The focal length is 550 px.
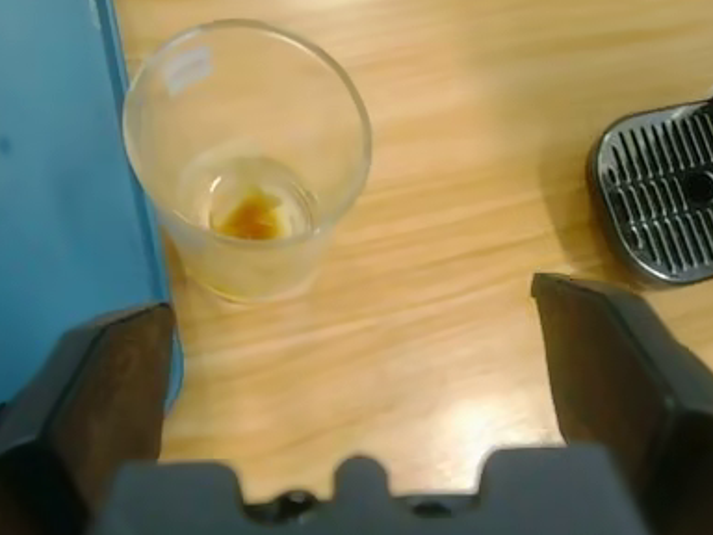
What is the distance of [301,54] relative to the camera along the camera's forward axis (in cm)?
18.7

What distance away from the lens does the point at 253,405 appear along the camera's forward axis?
0.225 metres

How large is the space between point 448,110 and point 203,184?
4.95 inches

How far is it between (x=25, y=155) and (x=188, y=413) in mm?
129

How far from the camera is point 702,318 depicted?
28.1cm

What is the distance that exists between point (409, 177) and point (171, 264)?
0.385 ft

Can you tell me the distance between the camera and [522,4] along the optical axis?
315mm

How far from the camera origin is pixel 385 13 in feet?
0.970

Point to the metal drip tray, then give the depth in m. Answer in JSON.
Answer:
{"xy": [676, 194], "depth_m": 0.269}

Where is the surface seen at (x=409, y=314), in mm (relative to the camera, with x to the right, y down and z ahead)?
(24, 22, 251)

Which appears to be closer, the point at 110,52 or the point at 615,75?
the point at 110,52

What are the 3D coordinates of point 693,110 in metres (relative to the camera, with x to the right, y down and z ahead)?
(0.164, -0.075, 0.284)

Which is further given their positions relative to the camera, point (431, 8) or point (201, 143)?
point (431, 8)

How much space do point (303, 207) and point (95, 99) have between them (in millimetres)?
102

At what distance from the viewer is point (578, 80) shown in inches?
12.12

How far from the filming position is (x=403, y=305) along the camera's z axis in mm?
252

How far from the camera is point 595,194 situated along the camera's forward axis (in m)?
0.266

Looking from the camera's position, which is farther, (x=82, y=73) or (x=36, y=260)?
(x=82, y=73)

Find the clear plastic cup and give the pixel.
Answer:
(244, 155)
